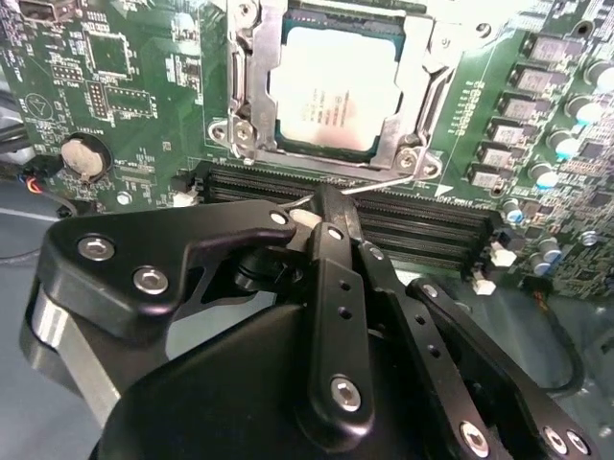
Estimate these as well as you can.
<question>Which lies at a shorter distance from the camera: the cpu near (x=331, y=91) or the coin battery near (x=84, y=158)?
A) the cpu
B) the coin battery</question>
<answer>A) the cpu</answer>
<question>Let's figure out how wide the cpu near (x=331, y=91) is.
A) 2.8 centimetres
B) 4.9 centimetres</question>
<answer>B) 4.9 centimetres</answer>
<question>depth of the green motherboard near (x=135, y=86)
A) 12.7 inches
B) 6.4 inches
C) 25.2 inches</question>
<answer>B) 6.4 inches</answer>
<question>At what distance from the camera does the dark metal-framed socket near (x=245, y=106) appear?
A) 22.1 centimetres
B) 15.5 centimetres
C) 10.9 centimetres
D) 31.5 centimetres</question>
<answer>B) 15.5 centimetres</answer>
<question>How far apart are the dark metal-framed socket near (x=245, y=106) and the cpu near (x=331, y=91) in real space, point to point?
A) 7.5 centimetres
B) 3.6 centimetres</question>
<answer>B) 3.6 centimetres</answer>
